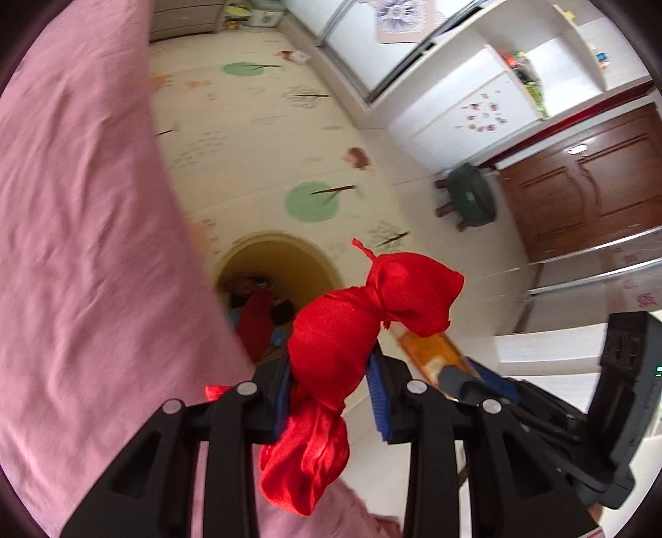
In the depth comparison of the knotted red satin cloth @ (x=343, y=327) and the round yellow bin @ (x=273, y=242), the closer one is the knotted red satin cloth.
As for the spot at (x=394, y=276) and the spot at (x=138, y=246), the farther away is the spot at (x=138, y=246).
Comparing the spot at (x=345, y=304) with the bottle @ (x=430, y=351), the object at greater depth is the bottle @ (x=430, y=351).
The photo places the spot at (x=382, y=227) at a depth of 99.2 centimeters.
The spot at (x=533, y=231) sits 178.5 centimeters from the camera.
